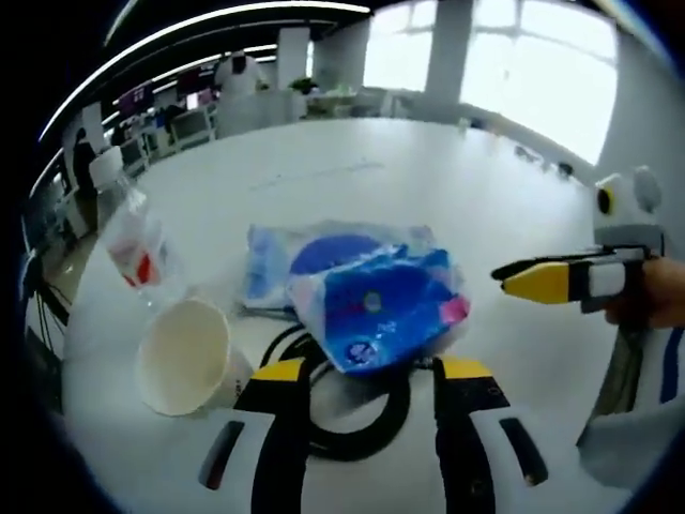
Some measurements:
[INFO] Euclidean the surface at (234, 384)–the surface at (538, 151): 259.3 cm
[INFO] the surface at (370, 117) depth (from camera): 250.2 cm
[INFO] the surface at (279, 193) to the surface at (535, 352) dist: 42.4 cm
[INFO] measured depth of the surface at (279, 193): 35.0 cm
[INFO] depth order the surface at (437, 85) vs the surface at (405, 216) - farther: the surface at (437, 85)
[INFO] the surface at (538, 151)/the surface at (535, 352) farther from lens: the surface at (538, 151)
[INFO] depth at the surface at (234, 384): 9.3 cm
